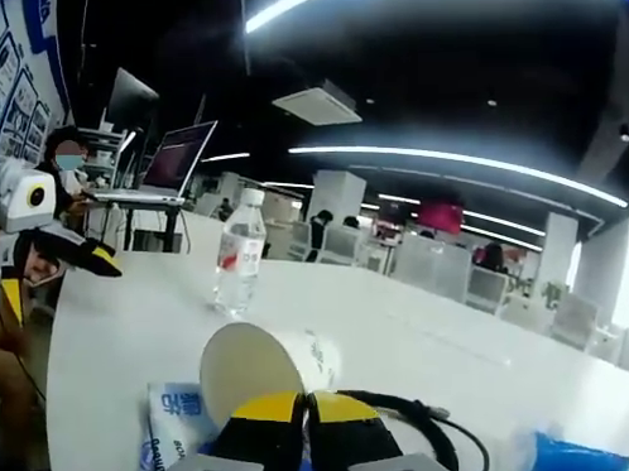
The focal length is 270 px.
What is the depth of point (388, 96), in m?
2.755
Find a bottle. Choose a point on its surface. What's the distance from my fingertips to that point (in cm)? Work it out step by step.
Where the fingertips would meet: at (326, 382), depth ~ 12.8 cm
Bottle: at (244, 227), depth ~ 34.9 cm
Ahead = object depth - fingertip depth = 34.9 - 12.8 = 22.1 cm
Right of the fingertips ~ -9.0 cm
Down from the fingertips ~ -11.5 cm
Straight-line distance = sqrt(ahead**2 + right**2 + down**2) = sqrt(22.1**2 + (-9.0)**2 + (-11.5)**2) = 26.5 cm
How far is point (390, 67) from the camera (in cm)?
214.4
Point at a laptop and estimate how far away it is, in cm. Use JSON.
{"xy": [163, 186], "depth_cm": 70.9}
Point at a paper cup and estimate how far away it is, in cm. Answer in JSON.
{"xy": [249, 363], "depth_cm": 13.9}
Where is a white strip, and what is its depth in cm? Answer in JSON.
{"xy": [508, 167], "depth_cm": 303.3}
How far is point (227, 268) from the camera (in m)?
0.353
